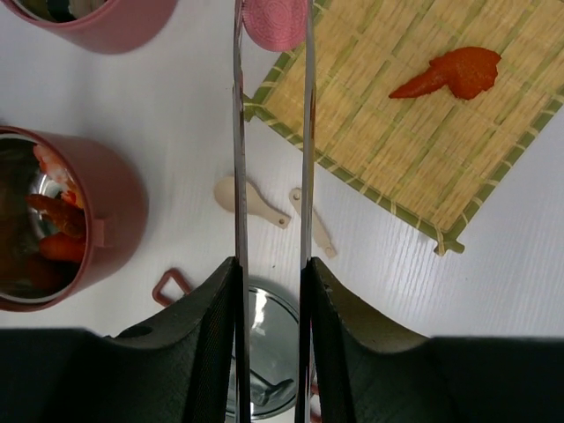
What's the camera's distance to the surface at x=147, y=41?
Answer: 12.7 in
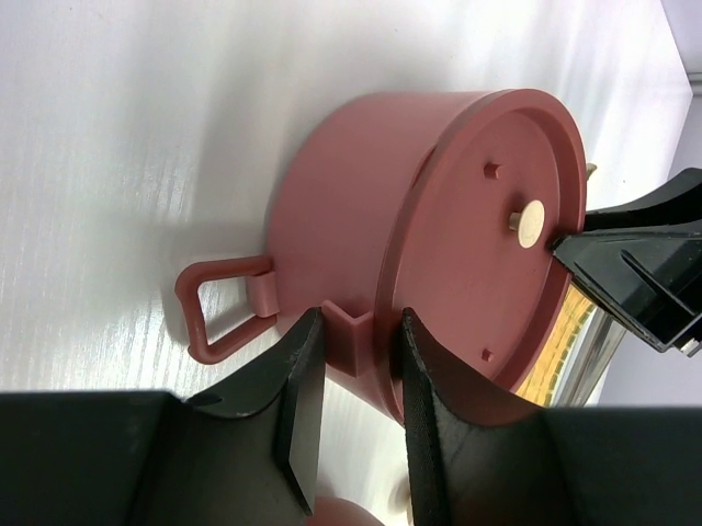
What's the camera's distance to the surface at x=542, y=368?
Answer: 17.2 in
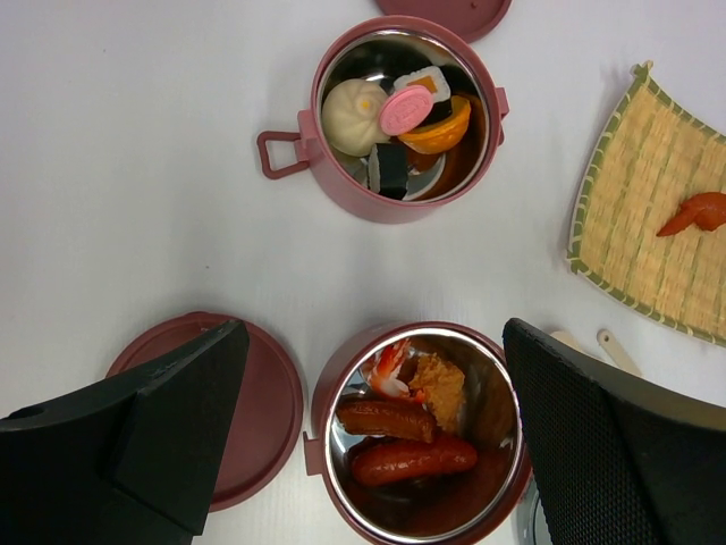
What's the camera's distance to the surface at x=76, y=313?
Answer: 12.7 in
